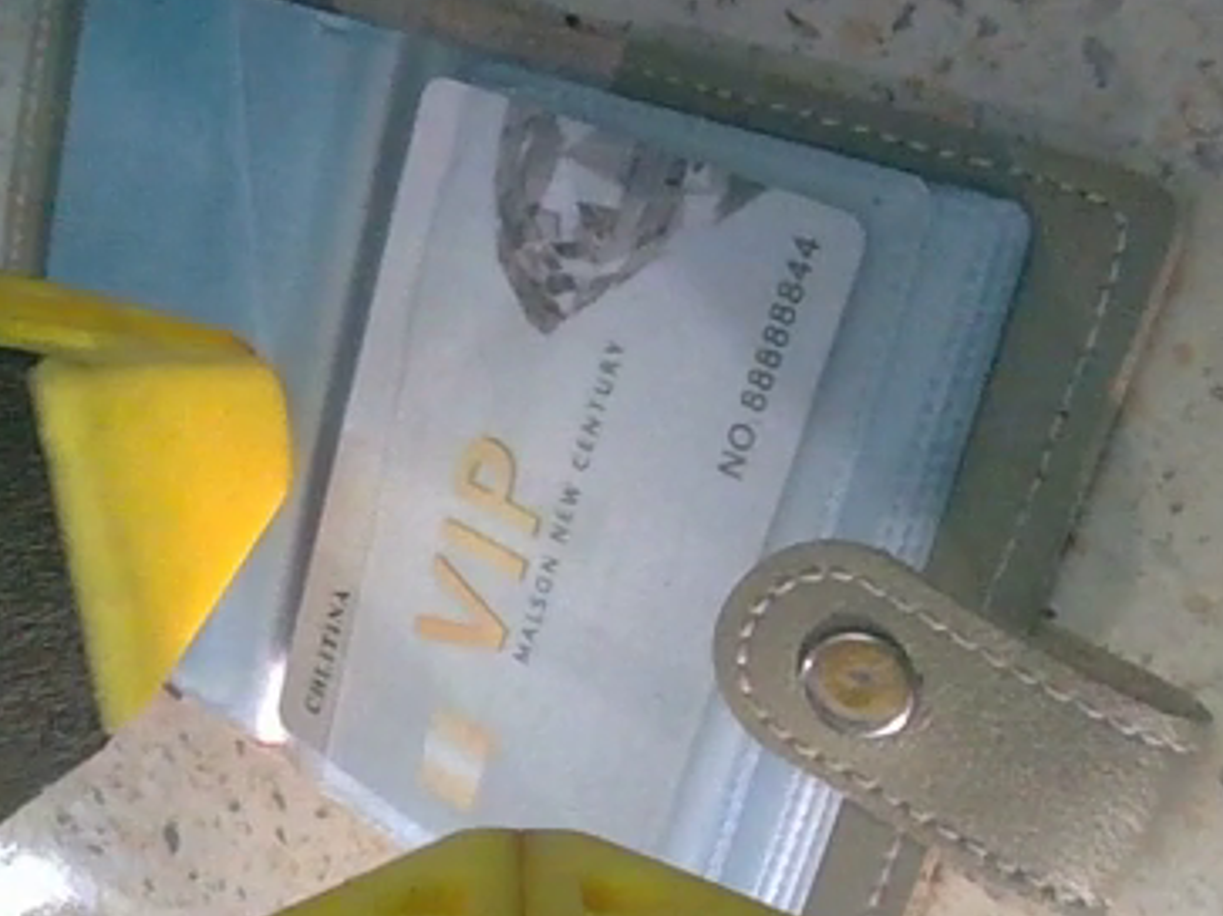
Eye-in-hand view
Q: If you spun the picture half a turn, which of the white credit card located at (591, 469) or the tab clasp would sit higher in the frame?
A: the tab clasp
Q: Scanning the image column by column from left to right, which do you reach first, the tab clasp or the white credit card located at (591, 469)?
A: the white credit card
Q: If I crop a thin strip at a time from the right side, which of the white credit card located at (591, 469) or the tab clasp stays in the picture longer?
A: the white credit card
